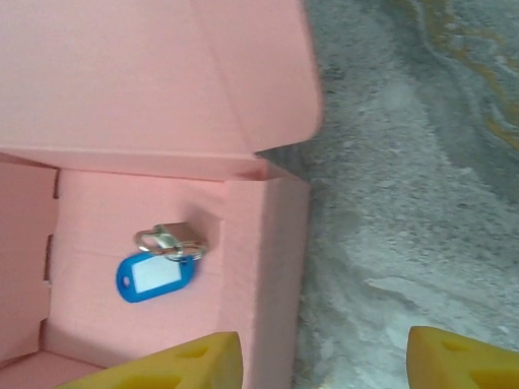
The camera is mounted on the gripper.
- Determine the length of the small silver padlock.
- Roughly 1.1 inches.
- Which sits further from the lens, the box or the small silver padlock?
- The small silver padlock.
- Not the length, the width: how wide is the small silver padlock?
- Roughly 0.6 inches.
